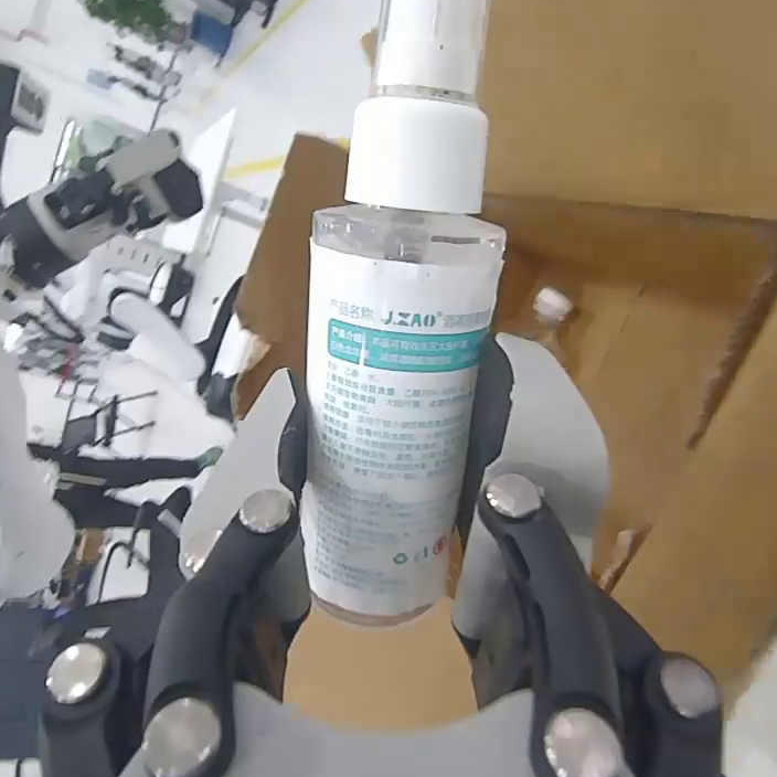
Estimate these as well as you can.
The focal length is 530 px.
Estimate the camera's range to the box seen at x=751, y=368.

7.5 inches

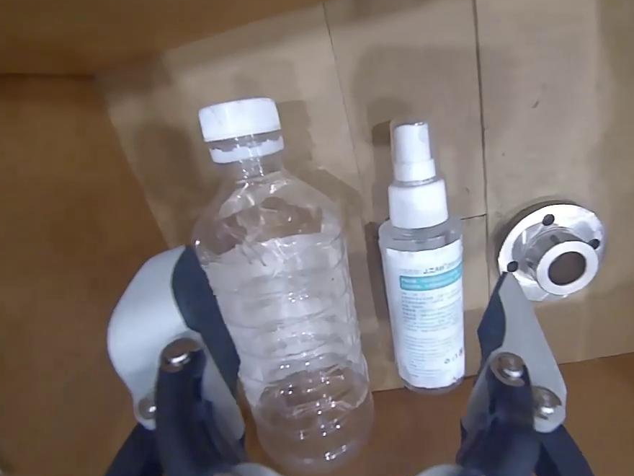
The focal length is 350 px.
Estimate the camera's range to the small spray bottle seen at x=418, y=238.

6.2 inches

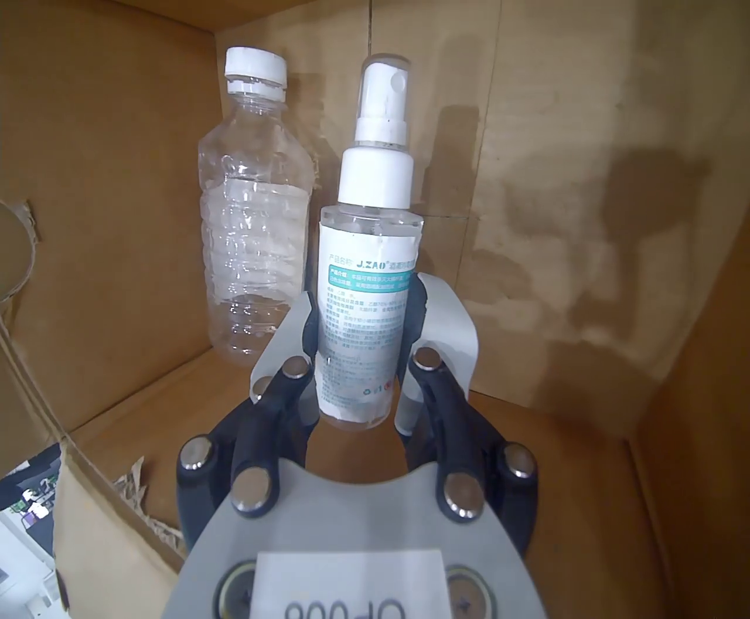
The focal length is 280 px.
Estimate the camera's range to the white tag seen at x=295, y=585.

1.7 inches

